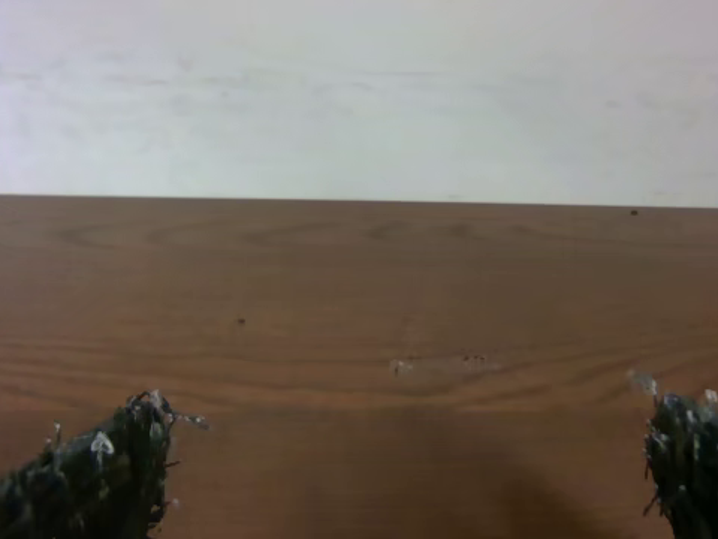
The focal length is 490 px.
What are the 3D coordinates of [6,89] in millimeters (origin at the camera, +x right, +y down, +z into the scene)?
(-391, -201, 568)

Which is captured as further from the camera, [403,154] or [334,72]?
[403,154]

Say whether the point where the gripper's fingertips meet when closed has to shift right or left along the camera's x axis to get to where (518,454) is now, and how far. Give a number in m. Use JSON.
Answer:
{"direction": "right", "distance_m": 0.090}

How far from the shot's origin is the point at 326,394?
0.34 meters

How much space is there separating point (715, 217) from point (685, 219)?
4.5 cm

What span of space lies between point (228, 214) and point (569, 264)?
387 millimetres

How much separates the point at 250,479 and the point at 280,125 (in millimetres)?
410

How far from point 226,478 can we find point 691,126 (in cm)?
62.6

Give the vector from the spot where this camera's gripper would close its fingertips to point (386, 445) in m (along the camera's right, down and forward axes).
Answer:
(0.010, 0.074, 0.205)

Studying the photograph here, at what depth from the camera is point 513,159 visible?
0.58 metres

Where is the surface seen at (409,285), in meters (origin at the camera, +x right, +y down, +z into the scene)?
(0.048, 0.015, 0.453)

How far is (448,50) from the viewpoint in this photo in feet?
1.72

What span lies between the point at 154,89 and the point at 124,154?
0.301 ft

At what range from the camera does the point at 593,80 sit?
53.4cm

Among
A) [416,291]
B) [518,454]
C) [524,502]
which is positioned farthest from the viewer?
[416,291]

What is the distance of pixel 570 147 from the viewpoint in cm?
57.3

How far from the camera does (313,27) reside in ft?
1.71

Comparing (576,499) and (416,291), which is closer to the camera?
(576,499)

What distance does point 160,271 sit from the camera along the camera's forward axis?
0.47 metres

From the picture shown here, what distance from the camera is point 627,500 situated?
0.26 metres

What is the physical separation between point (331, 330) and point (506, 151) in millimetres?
331

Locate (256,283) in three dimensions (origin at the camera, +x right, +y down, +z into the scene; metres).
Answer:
(-0.093, 0.013, 0.456)

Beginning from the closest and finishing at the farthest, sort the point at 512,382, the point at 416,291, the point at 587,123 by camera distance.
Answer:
the point at 512,382
the point at 416,291
the point at 587,123

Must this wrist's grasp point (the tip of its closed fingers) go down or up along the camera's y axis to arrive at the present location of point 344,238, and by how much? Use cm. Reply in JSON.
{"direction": "up", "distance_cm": 6.8}

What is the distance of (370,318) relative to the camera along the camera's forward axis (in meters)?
0.41

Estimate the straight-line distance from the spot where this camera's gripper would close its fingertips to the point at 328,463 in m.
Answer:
0.21

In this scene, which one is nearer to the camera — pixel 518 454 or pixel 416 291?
pixel 518 454
